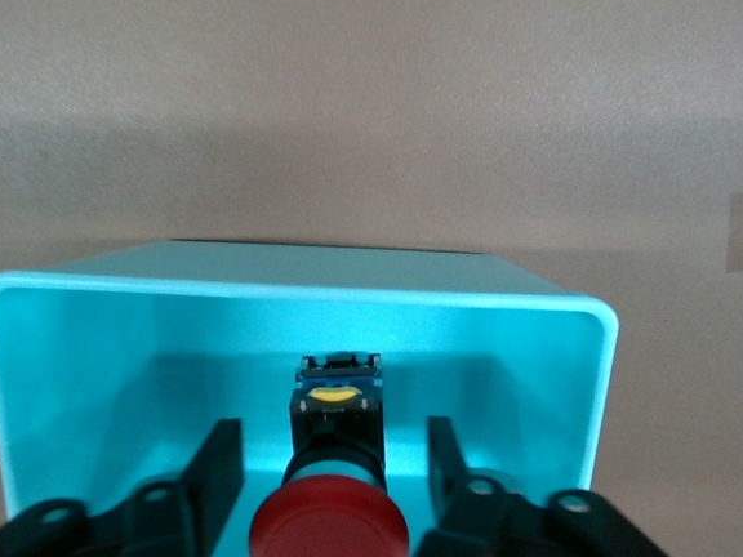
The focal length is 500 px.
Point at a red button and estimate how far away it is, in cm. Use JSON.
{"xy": [320, 515], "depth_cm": 11.3}
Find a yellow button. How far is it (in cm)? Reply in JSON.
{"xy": [326, 395], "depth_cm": 15.2}
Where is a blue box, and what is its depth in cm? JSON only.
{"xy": [120, 351], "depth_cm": 16.7}
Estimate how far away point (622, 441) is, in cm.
20.0
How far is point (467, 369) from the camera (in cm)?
19.0
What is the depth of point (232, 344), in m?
0.189
